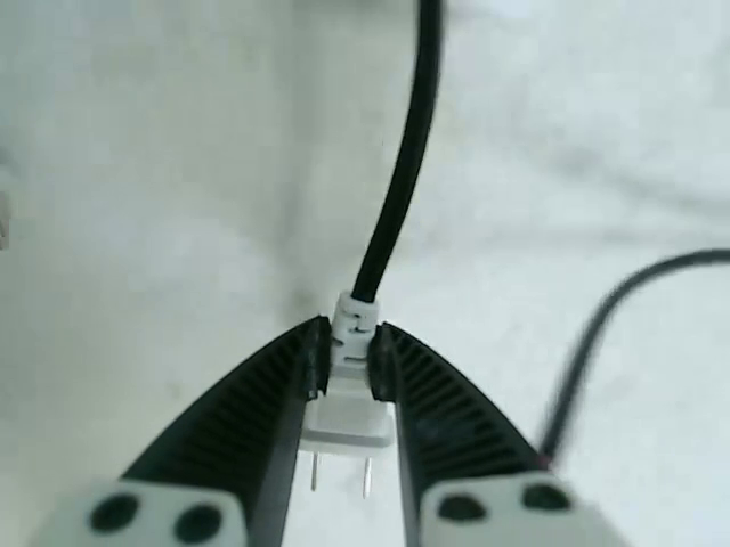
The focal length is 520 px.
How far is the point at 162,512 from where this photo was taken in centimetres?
7.3

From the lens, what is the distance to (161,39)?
0.404 ft

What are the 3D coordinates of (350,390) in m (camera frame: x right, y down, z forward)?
(-0.002, 0.032, 0.133)

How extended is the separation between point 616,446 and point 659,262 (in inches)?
2.45

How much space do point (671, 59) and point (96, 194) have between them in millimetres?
147

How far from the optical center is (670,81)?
12.6 centimetres

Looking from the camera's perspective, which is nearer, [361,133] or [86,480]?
[361,133]

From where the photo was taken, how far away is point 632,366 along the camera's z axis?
0.508ft

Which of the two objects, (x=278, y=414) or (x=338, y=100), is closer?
(x=278, y=414)

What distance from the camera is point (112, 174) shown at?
0.440ft

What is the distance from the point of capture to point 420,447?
0.306 ft

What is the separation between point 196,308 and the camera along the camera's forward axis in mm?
148

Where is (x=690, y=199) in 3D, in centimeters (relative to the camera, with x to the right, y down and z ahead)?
(8.7, -1.7, 13.7)

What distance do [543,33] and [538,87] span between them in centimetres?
1.2

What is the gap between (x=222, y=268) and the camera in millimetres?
144

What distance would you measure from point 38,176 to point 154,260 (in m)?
0.035

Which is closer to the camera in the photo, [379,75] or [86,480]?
[379,75]

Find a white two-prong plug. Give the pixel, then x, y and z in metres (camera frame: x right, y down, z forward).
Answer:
(346, 424), at (-0.003, 0.041, 0.133)
